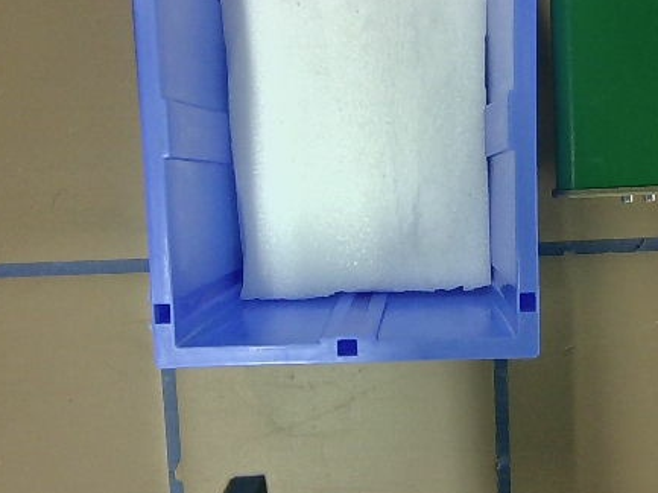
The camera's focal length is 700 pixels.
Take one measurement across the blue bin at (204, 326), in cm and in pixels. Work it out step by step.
Physical size ≈ 20.2 cm
Edge pixels: (142, 119), (535, 116)
Apparent size = sqrt((535 - 142)^2 + (119 - 116)^2) = 393 px
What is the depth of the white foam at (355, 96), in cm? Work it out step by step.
Physical size ≈ 16.6 cm
Edge pixels: (230, 99), (484, 93)
Apparent size = sqrt((484 - 230)^2 + (99 - 93)^2) = 254 px
Distance from the camera = focal length * physical size / apparent size = 700 * 16.6 / 254 = 45.7 cm
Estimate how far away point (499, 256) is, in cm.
43.5
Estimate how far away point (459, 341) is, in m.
0.371
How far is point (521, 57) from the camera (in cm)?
36.1
